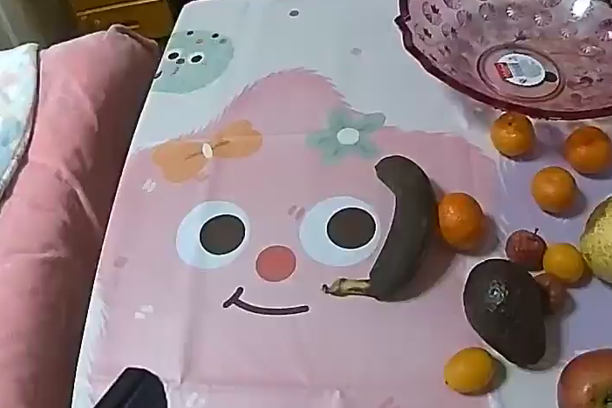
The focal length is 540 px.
Horizontally in the photo, is the path from the dark elongated fruit seen at (414,200) to the pink bowl seen at (526,38) to the right or to the left?
right
In this photo, with respect to the brownish small fruit seen at (526,247), does the dark elongated fruit seen at (414,200) appear left or right?
left
With respect to the picture, does the dark avocado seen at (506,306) head down or up to reach the dark elongated fruit seen at (414,200)?
up
Which is it for the pink bowl seen at (526,38) to reach the dark avocado: farther from the camera, or closer to it?
closer
